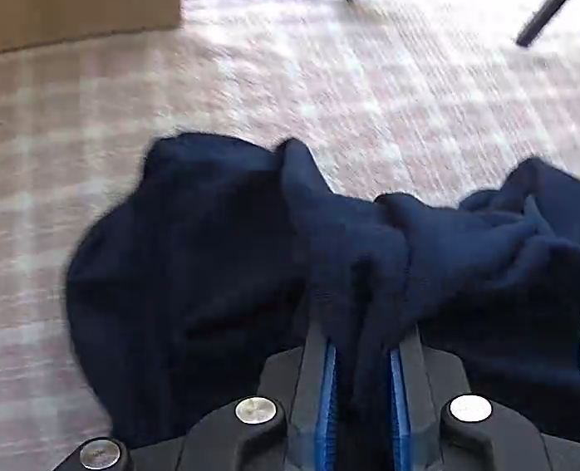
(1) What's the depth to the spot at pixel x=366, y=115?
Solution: 0.323 m.
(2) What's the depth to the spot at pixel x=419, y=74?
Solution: 0.348 m.
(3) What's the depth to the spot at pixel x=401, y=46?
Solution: 0.356 m.
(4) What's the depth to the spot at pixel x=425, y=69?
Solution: 0.352 m.
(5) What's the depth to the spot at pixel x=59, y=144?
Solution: 0.277 m.
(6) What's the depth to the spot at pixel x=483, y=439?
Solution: 0.069 m.
